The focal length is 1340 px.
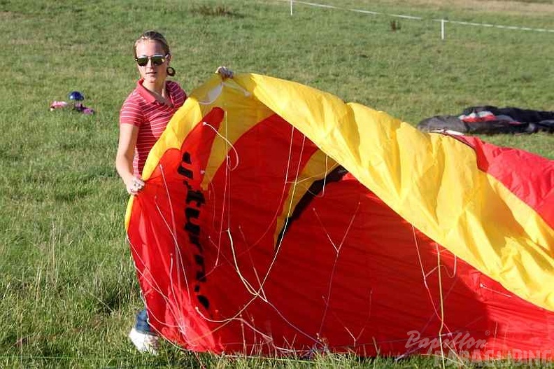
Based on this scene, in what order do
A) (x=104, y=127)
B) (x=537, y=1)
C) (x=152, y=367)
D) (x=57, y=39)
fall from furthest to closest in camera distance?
(x=537, y=1) > (x=57, y=39) > (x=104, y=127) > (x=152, y=367)

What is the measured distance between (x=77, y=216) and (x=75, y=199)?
1005 millimetres

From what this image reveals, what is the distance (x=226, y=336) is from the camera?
667 centimetres

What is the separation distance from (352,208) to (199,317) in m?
2.35

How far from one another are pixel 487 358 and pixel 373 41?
107 feet

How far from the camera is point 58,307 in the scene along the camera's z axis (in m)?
7.37

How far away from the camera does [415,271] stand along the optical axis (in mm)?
8148

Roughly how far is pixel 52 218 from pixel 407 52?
27856 millimetres

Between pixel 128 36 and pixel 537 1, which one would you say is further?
pixel 537 1

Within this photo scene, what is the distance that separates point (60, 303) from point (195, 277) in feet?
3.36

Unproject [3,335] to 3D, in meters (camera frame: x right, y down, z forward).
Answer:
(-1.37, 0.75, 6.71)

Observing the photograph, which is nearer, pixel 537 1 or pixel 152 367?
pixel 152 367

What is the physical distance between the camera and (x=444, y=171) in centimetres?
659

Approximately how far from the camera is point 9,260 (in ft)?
27.9

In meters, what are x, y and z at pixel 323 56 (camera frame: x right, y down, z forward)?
(1.19, -3.28, 34.34)

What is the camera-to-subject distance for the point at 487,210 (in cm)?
649

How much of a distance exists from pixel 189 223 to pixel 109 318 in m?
0.87

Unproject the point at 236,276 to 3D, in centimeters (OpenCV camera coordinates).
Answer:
(-22, 51, 745)

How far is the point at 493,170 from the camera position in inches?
274

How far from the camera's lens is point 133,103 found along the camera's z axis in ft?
21.9

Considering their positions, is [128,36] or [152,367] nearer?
[152,367]

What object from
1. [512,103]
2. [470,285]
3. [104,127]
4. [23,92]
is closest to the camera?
[470,285]

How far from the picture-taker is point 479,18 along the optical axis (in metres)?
52.3
